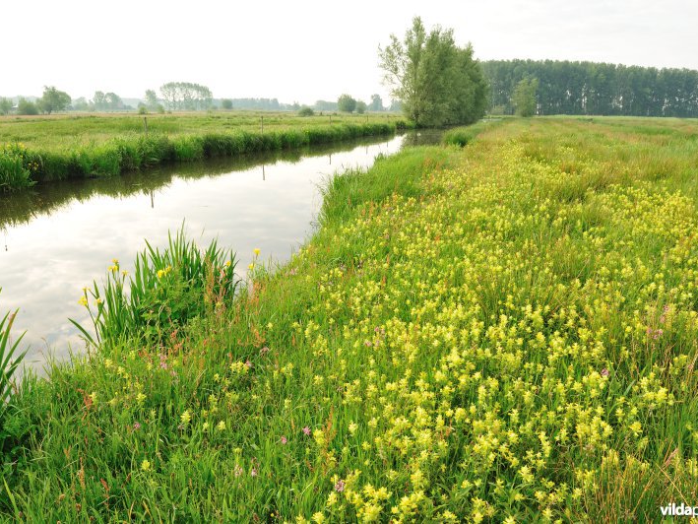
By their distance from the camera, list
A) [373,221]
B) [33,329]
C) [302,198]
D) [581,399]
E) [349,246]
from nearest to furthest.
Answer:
[581,399], [33,329], [349,246], [373,221], [302,198]

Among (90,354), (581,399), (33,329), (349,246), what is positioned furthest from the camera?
(349,246)

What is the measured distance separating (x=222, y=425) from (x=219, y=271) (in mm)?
3008

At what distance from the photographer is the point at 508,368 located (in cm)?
347

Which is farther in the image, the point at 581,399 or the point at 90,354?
the point at 90,354

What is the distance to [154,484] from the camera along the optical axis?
8.26 ft

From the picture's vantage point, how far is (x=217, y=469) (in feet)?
8.89

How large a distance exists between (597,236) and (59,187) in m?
16.8

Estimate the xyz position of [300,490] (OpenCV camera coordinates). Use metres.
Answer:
(-0.30, 1.40, 2.58)

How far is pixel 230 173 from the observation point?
19.9 m

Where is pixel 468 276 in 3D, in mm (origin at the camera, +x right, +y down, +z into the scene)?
(1462, 175, 5206)

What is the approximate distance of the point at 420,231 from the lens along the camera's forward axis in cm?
796

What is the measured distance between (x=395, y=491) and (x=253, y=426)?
1.20 metres

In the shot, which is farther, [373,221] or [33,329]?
[373,221]

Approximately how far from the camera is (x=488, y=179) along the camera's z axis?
38.0 feet

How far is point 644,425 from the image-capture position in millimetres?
2963

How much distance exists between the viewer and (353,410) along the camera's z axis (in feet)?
10.4

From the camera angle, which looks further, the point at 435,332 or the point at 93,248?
the point at 93,248

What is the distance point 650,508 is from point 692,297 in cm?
339

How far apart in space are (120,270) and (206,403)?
521cm

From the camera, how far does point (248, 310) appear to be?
16.2 ft

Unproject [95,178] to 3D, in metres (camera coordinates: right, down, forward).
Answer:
(-10.30, -3.38, 16.98)

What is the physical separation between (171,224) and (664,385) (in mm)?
10662
